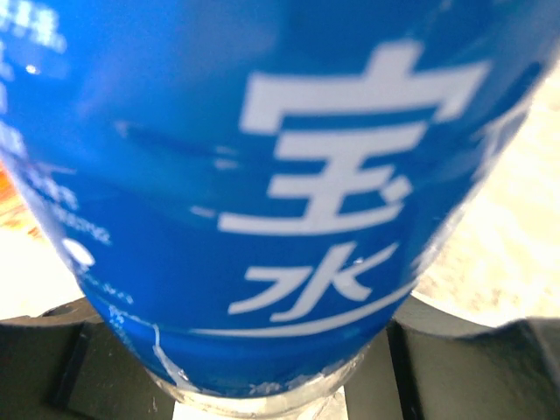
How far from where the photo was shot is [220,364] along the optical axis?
62 millimetres

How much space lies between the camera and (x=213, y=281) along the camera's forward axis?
50mm

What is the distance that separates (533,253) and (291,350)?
26.2cm

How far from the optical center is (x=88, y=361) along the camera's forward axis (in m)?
0.064

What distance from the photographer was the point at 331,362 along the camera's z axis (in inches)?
2.70

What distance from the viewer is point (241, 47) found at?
36 mm

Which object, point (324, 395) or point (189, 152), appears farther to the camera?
point (324, 395)

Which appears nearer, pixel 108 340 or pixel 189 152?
pixel 189 152

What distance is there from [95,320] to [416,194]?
0.064 m

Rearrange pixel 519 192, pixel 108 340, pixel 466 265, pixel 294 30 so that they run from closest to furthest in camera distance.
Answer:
1. pixel 294 30
2. pixel 108 340
3. pixel 466 265
4. pixel 519 192

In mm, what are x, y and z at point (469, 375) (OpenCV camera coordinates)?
(27, 23, 47)

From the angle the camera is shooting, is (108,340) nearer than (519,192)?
Yes

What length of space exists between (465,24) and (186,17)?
29mm

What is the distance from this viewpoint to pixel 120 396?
76 mm

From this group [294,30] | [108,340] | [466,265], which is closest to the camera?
[294,30]

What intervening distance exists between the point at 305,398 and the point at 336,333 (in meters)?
0.028

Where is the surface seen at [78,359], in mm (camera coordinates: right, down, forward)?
(-37, 27, 62)

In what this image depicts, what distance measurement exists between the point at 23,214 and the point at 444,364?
6.57 inches

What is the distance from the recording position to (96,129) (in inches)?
1.57

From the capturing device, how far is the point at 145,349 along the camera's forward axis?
64 millimetres

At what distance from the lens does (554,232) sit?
0.252m

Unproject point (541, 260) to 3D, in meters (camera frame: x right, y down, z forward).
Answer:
(0.190, 0.035, 0.245)
